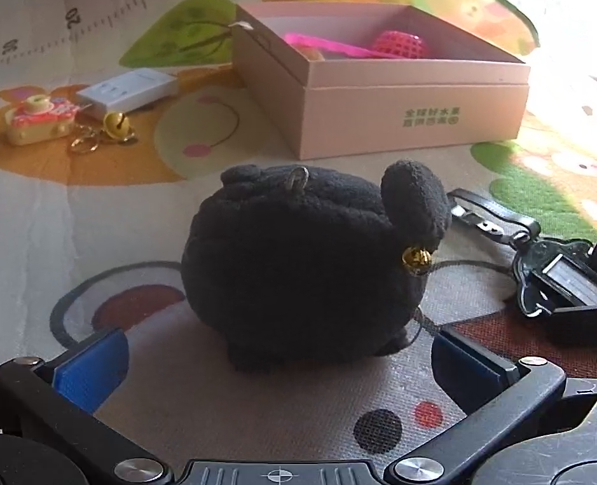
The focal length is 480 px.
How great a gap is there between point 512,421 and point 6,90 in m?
0.483

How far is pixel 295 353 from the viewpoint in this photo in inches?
6.63

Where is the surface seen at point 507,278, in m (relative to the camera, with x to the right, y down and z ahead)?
(0.110, 0.020, 0.234)

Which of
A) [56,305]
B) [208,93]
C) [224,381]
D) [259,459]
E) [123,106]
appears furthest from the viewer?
[208,93]

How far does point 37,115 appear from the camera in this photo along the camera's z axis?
1.009 feet

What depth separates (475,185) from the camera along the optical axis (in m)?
0.307

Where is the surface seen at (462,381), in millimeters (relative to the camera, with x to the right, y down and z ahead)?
(43, 36, 115)

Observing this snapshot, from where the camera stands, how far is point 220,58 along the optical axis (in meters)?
0.495

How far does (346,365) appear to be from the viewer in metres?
0.186

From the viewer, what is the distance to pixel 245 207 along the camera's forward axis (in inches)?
6.15

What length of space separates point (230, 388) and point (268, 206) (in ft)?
0.236

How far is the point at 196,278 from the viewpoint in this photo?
0.553ft

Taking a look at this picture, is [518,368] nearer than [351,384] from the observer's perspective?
Yes

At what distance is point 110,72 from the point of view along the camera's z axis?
0.456 meters

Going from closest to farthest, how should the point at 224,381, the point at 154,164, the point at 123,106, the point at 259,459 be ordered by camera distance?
the point at 259,459
the point at 224,381
the point at 154,164
the point at 123,106

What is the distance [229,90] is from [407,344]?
11.53 inches

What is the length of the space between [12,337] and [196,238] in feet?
0.318

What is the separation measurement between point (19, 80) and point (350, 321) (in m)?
0.466

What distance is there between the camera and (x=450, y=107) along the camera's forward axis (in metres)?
0.324

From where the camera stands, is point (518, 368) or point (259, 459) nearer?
point (518, 368)

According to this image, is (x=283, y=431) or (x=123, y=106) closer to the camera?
(x=283, y=431)

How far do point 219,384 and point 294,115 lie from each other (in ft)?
0.629

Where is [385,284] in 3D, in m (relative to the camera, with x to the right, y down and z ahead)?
(0.028, 0.014, 0.153)
